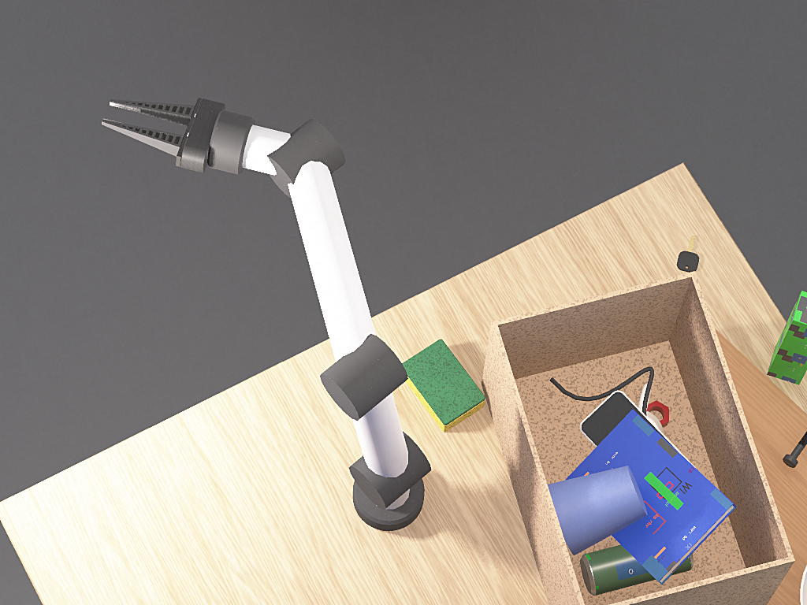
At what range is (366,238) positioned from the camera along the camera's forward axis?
4133mm

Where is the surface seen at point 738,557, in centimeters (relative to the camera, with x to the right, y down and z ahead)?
(42.4, 32.2, 303.5)

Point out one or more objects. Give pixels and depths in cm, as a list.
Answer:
- cup [596,506]: 284.6 cm
- book [663,495]: 289.4 cm

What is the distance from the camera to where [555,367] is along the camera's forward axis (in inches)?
122.77

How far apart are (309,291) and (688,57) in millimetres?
810

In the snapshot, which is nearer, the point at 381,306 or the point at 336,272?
the point at 336,272

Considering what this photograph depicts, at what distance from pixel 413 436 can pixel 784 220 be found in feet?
4.251

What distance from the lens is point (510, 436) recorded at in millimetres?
2984

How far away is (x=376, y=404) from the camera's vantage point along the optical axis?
9.006ft

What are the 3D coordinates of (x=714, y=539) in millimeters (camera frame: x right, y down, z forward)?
(394, 300, 3043)

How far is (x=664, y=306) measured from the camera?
3.016 metres

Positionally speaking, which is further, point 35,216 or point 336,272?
point 35,216

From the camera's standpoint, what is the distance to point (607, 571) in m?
2.970

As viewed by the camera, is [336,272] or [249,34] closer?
[336,272]

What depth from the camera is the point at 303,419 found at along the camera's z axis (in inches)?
121.76

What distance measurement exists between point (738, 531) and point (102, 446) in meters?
1.331

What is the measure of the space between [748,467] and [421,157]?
56.17 inches

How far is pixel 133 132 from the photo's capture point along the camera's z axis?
2.900 m
